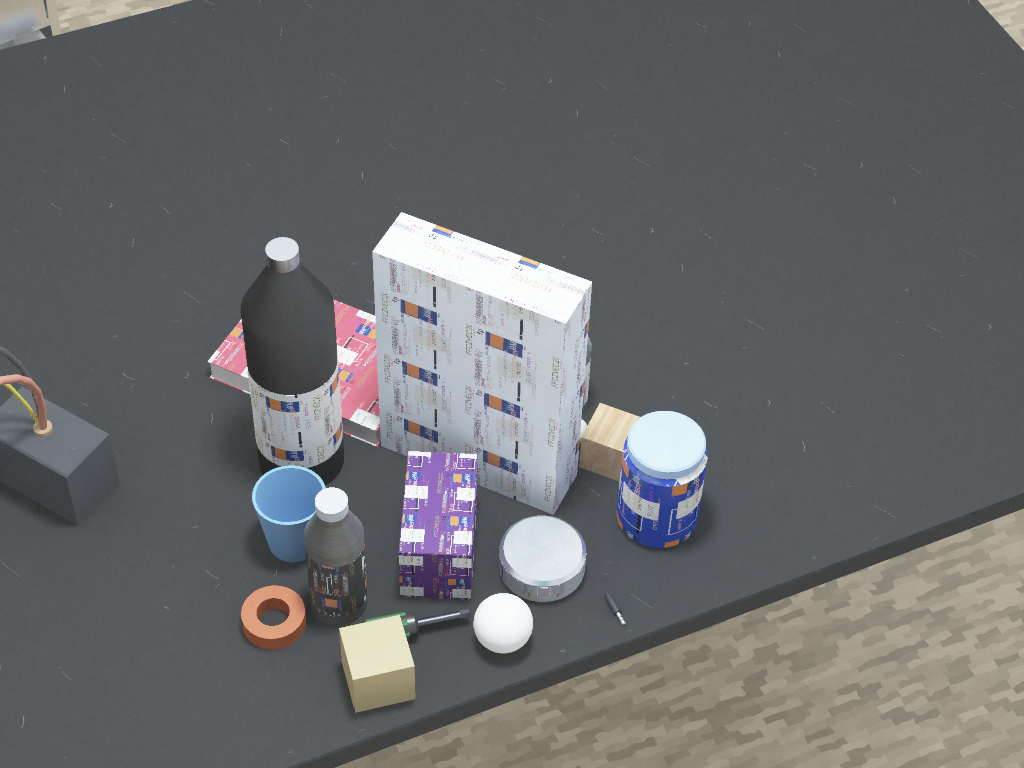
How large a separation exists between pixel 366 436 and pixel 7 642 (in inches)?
16.36

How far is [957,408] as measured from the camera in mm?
2136

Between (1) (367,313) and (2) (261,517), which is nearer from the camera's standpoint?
(2) (261,517)

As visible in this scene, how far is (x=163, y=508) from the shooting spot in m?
2.03

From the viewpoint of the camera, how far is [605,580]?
1.98 meters

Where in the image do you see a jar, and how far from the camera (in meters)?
(661, 479), 1.925 meters

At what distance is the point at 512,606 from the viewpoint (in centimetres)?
189.5

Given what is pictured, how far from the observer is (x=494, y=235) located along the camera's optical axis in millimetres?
2285

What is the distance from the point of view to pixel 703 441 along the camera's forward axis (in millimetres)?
1937

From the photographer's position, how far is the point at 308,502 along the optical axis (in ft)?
6.54

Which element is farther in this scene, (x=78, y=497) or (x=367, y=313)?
(x=367, y=313)

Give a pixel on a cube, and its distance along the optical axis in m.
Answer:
(605, 441), 2.033 m

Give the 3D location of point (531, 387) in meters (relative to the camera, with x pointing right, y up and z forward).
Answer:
(0.018, -0.003, 1.900)

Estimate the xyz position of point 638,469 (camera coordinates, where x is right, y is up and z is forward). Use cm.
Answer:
(12.2, -8.2, 193.3)

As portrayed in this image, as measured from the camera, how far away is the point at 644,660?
2897mm

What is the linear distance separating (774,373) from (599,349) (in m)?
0.19

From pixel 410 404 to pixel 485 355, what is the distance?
0.470 ft

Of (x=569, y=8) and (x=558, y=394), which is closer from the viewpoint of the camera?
(x=558, y=394)

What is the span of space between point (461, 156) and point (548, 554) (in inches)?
23.70
